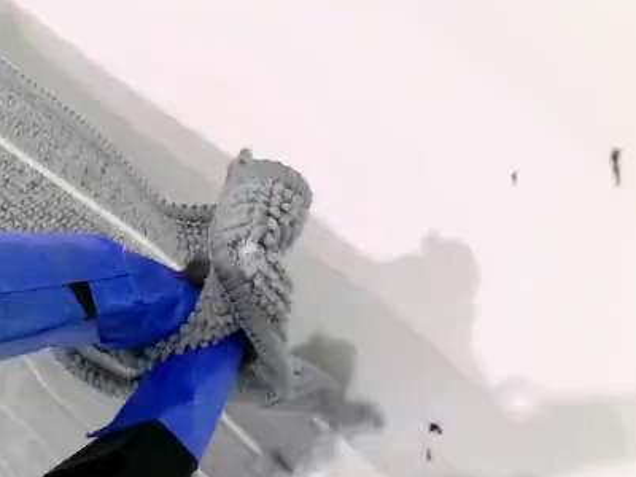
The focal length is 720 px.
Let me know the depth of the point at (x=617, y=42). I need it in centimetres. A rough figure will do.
About 17 centimetres
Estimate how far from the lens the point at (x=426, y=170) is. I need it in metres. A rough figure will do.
About 0.19 metres
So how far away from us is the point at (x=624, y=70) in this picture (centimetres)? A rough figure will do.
About 17 centimetres
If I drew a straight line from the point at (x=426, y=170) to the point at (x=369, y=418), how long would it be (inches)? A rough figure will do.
About 3 inches
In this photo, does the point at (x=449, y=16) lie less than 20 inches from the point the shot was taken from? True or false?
True
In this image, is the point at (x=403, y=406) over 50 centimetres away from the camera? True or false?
False
